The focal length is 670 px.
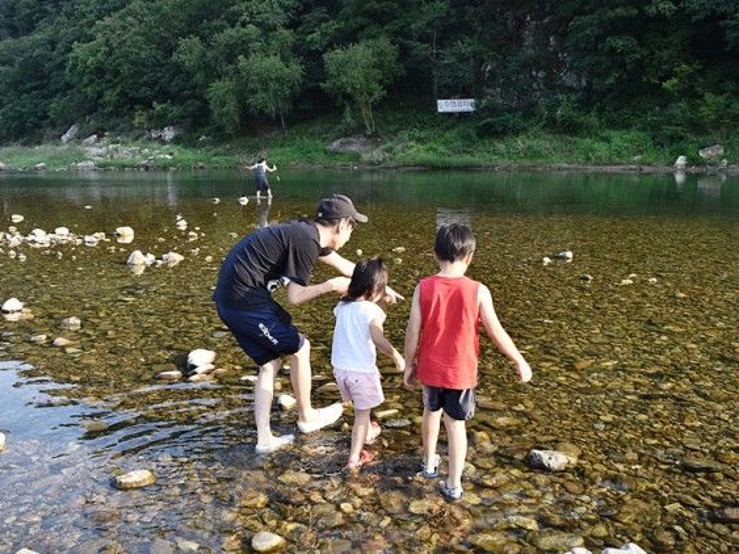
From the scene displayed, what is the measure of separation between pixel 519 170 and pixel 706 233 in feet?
88.9

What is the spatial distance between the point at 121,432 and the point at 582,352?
16.1 ft

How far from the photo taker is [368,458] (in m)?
5.05

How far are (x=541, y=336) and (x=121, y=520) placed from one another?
546cm

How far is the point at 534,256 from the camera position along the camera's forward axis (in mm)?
13373

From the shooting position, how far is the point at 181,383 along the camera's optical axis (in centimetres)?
669

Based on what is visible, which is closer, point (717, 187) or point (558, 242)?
point (558, 242)

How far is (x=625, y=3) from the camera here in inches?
1881

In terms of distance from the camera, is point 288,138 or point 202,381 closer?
point 202,381

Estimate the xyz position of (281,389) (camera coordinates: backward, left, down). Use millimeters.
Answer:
(-6630, 881, 1122)

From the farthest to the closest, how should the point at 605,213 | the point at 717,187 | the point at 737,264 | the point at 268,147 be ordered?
1. the point at 268,147
2. the point at 717,187
3. the point at 605,213
4. the point at 737,264

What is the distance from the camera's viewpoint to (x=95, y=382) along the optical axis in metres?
6.73

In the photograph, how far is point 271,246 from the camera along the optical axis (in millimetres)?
5090

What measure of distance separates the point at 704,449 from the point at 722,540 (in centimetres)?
127

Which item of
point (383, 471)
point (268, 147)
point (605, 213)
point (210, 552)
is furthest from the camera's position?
point (268, 147)

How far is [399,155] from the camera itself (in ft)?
166

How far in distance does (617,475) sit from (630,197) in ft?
71.6

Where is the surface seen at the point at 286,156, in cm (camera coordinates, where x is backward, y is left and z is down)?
(-5980, 745, -1079)

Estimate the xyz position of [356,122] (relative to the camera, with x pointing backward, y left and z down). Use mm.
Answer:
(-63406, 1268, -14637)

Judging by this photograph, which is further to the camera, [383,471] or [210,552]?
[383,471]

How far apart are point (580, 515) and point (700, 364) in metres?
3.51

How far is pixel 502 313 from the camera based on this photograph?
9309 mm

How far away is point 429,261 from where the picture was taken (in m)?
12.9
